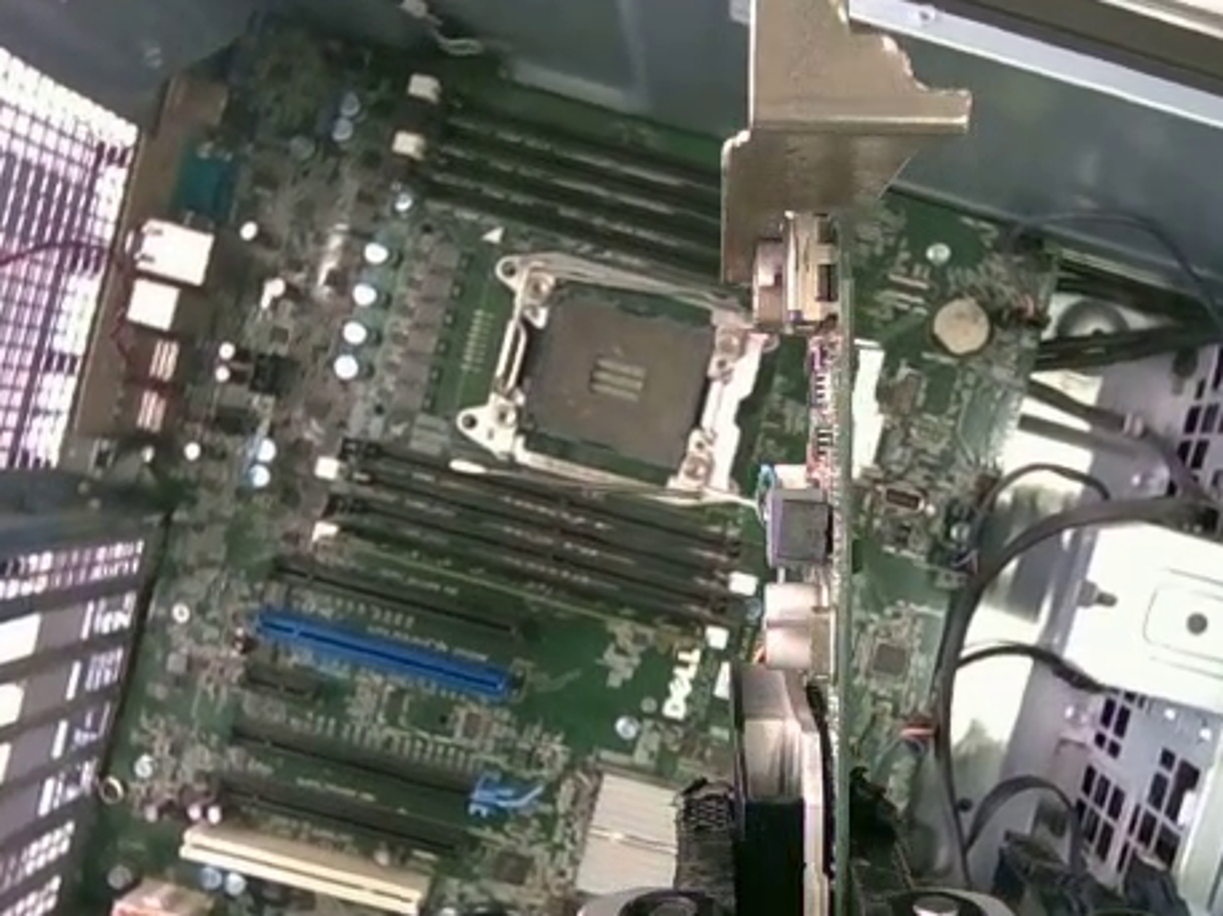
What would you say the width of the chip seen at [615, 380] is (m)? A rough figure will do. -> 0.06 meters
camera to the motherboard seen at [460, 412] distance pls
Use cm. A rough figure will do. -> Somewhere near 37 centimeters.
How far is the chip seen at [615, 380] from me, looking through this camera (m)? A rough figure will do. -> Estimated at 0.37 meters.
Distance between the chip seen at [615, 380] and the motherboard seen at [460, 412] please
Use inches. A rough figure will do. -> About 2 inches apart.
